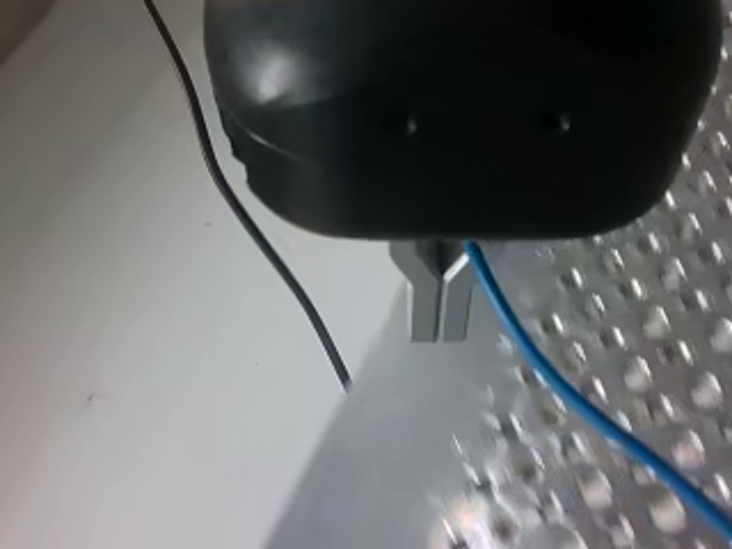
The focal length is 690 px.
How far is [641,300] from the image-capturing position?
230 mm

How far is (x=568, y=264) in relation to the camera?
0.815ft

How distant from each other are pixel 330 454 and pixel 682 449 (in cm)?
11.2

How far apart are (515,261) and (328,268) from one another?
0.259 ft

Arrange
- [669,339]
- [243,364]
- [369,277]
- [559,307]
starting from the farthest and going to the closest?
[243,364]
[369,277]
[559,307]
[669,339]

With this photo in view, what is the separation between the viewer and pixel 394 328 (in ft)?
0.849

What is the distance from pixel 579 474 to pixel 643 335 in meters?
0.051

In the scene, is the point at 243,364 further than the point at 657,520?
Yes

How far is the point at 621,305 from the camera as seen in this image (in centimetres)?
23.1

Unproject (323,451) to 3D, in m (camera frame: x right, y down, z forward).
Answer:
(-0.015, 0.062, 0.240)

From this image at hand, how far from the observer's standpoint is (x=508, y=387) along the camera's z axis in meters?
0.229

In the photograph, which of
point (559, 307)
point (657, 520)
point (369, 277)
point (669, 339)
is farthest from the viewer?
point (369, 277)

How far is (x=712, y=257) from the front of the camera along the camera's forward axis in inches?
9.05

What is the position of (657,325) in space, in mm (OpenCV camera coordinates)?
(95, 17, 223)

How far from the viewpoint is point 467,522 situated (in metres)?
0.207

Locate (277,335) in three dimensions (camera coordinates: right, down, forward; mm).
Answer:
(-38, 27, 304)

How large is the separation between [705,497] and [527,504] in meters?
0.049

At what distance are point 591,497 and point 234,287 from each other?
0.632 feet

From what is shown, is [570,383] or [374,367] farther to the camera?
[374,367]

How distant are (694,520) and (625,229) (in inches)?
4.09

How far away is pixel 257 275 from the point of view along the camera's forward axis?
32.9 cm

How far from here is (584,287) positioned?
241 mm

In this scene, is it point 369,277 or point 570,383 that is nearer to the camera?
point 570,383
